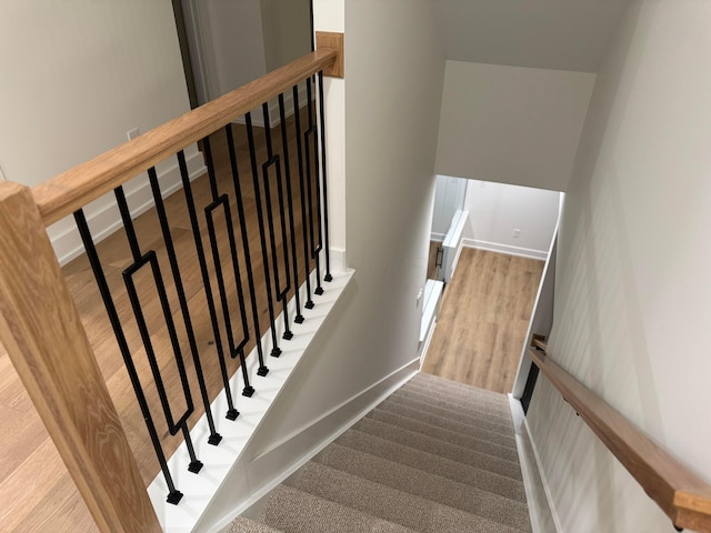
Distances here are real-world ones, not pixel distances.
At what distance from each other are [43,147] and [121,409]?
4.15 ft

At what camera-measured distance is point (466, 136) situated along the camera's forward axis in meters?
3.78

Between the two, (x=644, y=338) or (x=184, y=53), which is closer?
(x=644, y=338)

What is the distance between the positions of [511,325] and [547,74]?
12.6ft

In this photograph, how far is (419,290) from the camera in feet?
15.9

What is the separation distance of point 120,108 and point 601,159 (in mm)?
2461

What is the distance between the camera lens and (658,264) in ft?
4.84

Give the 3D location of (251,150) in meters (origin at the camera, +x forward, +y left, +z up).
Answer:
(1.52, 0.32, 0.36)

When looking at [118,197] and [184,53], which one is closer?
[118,197]

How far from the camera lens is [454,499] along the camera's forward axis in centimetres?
230

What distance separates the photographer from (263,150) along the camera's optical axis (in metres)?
3.52

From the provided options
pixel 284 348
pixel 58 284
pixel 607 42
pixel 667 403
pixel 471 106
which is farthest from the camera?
pixel 471 106

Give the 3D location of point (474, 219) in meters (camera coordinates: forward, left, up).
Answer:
(7.75, -1.86, 0.74)

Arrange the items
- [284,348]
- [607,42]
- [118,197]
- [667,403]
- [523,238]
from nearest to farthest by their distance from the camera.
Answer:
1. [118,197]
2. [667,403]
3. [284,348]
4. [607,42]
5. [523,238]

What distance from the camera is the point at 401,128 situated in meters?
2.76

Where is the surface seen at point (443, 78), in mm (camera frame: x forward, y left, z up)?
(3582, -636, 1357)

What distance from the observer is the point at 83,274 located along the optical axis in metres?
2.29

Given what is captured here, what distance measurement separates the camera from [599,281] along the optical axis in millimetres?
2096

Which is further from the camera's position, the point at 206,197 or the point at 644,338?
the point at 206,197

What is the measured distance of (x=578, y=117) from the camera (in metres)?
3.41

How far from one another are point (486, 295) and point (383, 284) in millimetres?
4276

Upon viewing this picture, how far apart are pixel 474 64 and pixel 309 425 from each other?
8.75 ft

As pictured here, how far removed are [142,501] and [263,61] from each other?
3.51m
